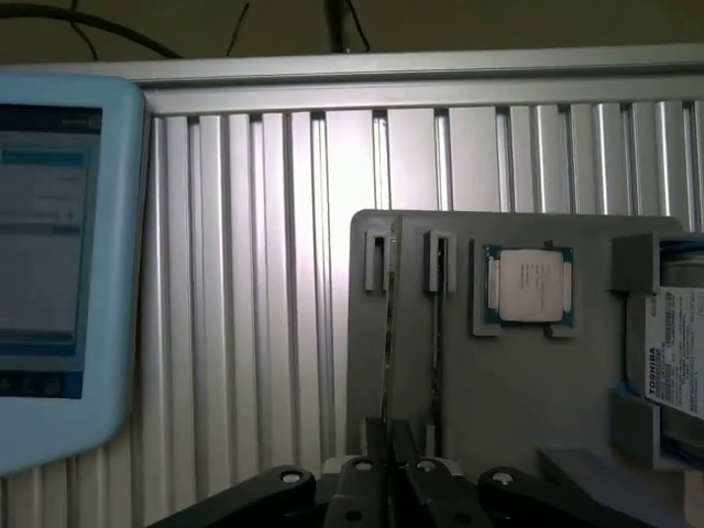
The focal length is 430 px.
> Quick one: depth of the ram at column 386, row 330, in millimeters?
255 millimeters.
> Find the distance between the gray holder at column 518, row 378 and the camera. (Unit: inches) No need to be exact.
10 inches.
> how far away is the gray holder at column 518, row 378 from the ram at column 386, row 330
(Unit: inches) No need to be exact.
3 inches.
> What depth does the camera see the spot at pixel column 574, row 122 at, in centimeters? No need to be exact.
28 centimeters.
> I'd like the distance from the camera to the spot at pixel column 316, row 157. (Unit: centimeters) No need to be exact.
28 centimeters.
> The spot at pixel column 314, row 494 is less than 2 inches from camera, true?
No.
